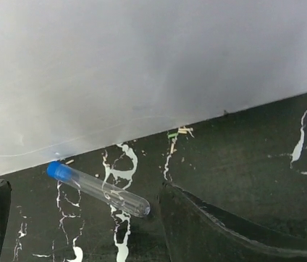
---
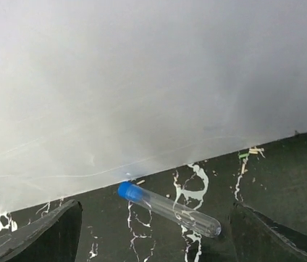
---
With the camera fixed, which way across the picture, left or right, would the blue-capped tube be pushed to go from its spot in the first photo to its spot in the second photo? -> right
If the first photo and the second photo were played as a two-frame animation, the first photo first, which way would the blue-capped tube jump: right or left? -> right
